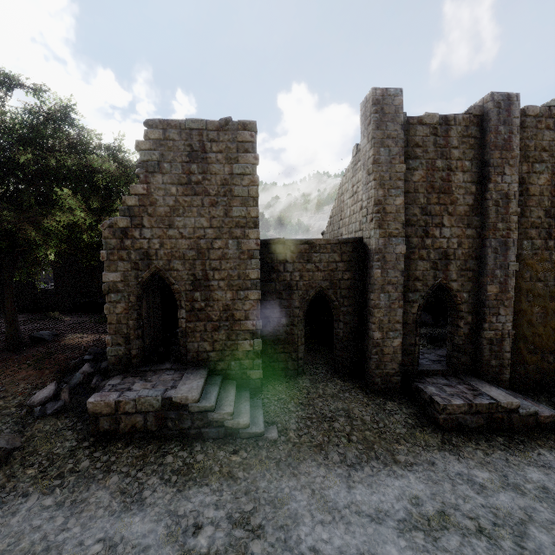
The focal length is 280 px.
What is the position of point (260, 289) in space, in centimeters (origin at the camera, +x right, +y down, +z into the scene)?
(-76, 52, 1244)

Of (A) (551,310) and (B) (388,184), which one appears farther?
(A) (551,310)

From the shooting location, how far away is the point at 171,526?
660 cm

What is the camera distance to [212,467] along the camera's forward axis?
322 inches

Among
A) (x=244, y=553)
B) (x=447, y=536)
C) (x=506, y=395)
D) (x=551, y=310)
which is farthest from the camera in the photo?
(x=551, y=310)

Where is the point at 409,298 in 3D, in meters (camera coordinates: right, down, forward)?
(5.83, 0.94, 12.23)

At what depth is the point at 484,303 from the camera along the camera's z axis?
39.7 feet

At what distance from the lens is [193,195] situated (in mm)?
10859

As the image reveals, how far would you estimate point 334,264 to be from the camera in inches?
502

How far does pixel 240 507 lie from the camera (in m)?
7.18

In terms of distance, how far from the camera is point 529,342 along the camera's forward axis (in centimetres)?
1266

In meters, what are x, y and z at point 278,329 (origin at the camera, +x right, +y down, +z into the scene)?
(0.06, 2.40, 12.70)

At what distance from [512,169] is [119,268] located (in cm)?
1663

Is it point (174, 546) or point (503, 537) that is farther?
point (503, 537)

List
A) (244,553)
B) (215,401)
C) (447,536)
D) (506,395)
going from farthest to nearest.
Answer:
(506,395)
(215,401)
(447,536)
(244,553)

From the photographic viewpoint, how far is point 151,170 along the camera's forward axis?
416 inches

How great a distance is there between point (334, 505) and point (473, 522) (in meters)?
3.63

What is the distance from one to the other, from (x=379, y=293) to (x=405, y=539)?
25.1 feet

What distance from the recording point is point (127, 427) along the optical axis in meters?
8.91

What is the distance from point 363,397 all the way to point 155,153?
12875 millimetres

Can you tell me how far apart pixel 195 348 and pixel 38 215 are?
7860 millimetres

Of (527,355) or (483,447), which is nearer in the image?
(483,447)

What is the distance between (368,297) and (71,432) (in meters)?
11.9
